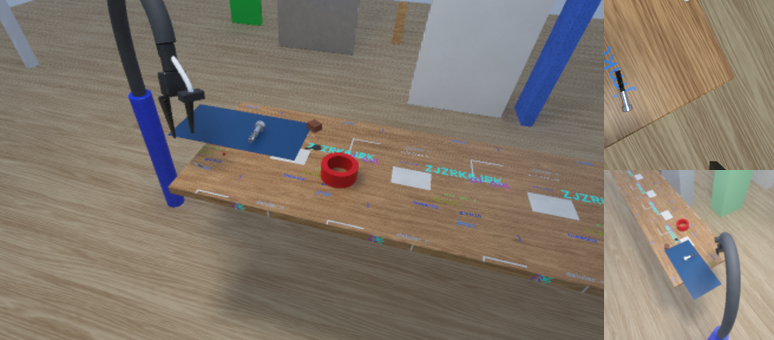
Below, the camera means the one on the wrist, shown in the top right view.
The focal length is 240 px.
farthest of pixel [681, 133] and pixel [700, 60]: pixel [681, 133]
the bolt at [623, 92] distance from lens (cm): 20.5
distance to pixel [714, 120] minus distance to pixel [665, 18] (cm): 70.6
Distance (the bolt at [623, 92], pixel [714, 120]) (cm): 75.8
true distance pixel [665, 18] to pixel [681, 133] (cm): 69.4
